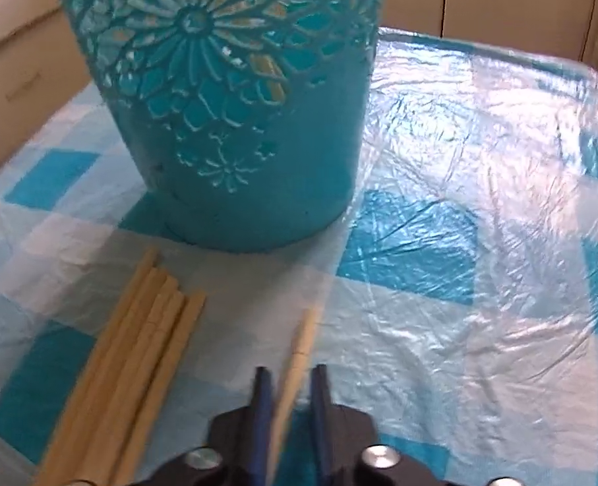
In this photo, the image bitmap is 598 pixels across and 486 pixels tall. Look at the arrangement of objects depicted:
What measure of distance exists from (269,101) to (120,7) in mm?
53

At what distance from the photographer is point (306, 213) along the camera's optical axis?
0.161 m

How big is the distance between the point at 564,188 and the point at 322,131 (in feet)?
0.476

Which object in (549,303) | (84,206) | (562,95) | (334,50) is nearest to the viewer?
(334,50)

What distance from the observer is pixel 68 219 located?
7.61 inches

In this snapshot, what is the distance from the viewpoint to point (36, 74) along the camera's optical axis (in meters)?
0.979

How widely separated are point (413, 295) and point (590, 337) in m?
0.076

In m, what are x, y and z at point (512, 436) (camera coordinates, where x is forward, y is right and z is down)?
(0.106, 0.069, 0.060)

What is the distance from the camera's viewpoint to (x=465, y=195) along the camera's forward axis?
184 mm

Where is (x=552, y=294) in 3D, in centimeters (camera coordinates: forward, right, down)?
(14.2, 10.4, 1.9)

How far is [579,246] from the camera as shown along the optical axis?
158 mm

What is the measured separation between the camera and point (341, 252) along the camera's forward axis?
0.540 ft

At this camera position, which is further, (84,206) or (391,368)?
(84,206)

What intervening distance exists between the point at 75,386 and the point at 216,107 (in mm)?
108

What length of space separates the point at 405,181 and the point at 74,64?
135.5cm

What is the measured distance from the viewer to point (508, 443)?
10.4cm

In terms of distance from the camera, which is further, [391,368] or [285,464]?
[391,368]

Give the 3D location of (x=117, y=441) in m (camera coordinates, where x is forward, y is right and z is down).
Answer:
(0.110, -0.059, 0.063)

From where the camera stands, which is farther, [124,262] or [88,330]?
[124,262]

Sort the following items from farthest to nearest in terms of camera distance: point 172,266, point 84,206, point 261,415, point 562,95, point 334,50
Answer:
point 562,95 > point 84,206 > point 172,266 > point 334,50 > point 261,415

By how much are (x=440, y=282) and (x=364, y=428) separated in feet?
0.258

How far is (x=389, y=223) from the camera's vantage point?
17.5 centimetres

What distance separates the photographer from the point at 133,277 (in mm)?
158
